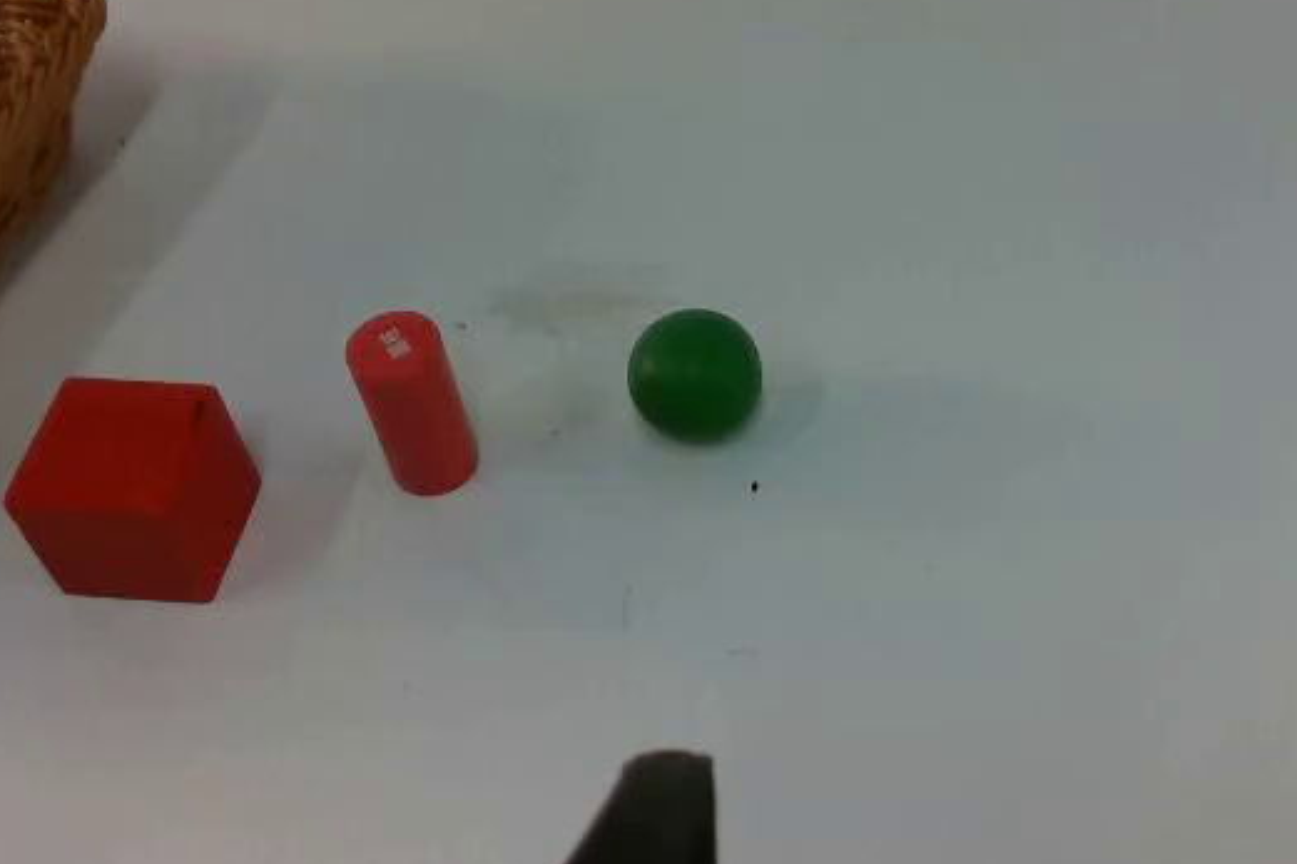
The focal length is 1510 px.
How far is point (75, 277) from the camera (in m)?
0.58
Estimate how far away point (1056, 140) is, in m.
0.60
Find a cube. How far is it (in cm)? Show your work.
Location: (133, 489)
Edge pixels: (125, 599), (140, 383)
Size in the image = √((140 - 125)² + (599 - 383)²) = 217 px
Physical size ≈ 6.8 cm
Distance from the camera = focal length · physical size / size in the image = 1510 · 6.8 / 217 = 47.3 cm
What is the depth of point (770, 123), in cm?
62.0
